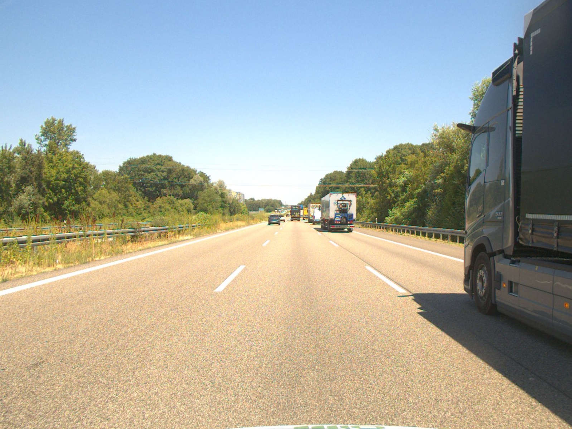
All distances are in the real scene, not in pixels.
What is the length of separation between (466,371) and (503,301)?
117 inches

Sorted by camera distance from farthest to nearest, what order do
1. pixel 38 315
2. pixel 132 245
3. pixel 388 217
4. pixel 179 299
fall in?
pixel 388 217 > pixel 132 245 > pixel 179 299 > pixel 38 315

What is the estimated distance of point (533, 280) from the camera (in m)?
7.35

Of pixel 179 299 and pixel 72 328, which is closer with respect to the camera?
pixel 72 328

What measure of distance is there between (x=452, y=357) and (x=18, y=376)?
4407mm

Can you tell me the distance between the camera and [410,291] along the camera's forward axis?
11.8 m

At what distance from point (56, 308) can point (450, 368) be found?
6.58 meters

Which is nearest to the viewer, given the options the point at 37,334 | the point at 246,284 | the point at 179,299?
the point at 37,334

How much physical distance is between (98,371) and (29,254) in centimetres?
1211

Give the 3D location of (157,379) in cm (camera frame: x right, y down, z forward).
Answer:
(-121, 148, 550)

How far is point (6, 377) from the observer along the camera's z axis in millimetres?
5593

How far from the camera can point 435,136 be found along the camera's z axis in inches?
2081

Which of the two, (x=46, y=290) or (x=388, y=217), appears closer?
(x=46, y=290)

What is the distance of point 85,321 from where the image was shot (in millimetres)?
8339

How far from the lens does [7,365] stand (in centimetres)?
600

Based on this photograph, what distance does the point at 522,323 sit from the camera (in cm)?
785

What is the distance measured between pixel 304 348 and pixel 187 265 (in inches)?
449

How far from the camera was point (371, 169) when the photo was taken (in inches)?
2953

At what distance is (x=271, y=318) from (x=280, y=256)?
1302 cm

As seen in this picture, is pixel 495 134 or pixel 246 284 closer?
pixel 495 134

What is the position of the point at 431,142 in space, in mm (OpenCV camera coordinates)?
(13468, -6304, 52841)

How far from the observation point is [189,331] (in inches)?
303

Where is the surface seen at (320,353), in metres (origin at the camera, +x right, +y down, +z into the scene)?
(0.39, 1.49, 6.49)
